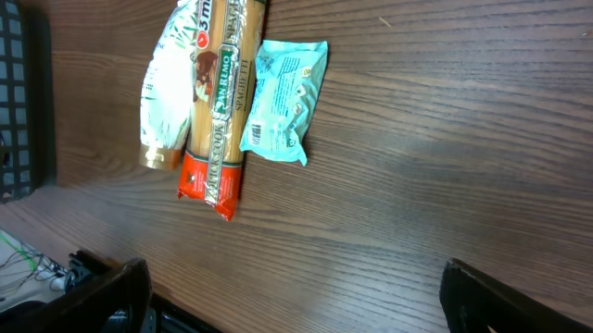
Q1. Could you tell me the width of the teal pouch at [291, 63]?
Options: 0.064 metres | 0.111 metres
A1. 0.064 metres

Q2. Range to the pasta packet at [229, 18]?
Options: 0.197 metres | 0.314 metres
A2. 0.314 metres

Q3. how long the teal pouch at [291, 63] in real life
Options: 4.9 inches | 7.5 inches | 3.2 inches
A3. 4.9 inches

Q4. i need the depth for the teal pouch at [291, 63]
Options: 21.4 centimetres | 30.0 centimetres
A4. 30.0 centimetres

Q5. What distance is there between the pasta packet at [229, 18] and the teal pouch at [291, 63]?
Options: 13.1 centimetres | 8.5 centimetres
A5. 8.5 centimetres

